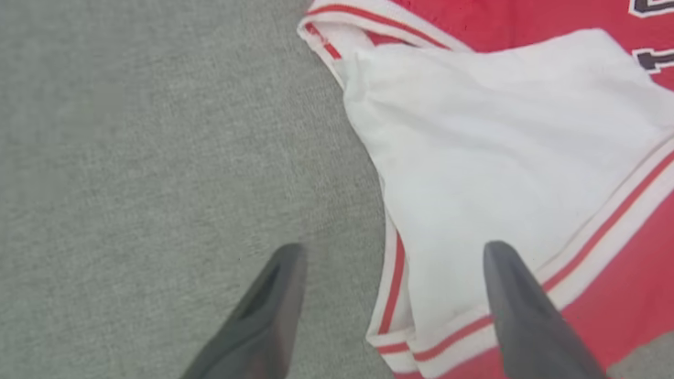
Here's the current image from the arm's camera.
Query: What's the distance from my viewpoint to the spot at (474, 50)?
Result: About 19.5 cm from the camera.
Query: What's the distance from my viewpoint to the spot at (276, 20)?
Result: About 22.5 cm from the camera.
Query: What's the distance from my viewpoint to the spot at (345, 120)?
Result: About 20.5 cm from the camera.
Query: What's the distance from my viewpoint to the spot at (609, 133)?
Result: About 17.3 cm from the camera.
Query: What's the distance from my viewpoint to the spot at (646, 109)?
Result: About 17.1 cm from the camera.
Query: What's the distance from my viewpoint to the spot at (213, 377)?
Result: About 7.3 cm from the camera.
